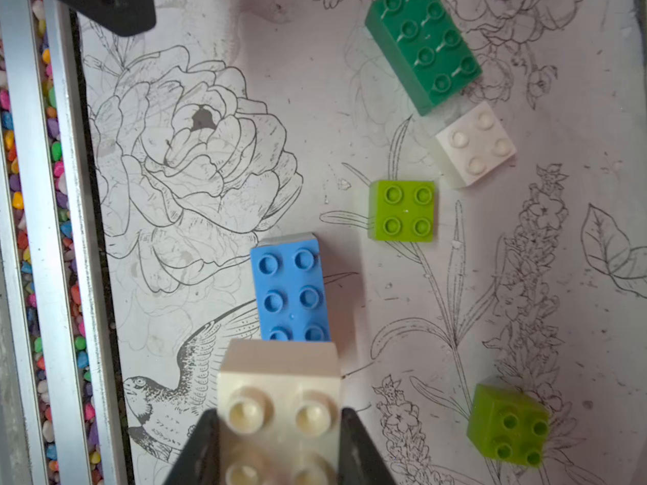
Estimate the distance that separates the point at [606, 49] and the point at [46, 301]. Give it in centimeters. approx. 36.9 centimeters
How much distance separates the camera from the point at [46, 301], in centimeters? approx. 20.2 centimeters
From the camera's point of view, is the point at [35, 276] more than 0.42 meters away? no
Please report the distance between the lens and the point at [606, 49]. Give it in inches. approx. 8.8 inches
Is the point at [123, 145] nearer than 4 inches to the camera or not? no
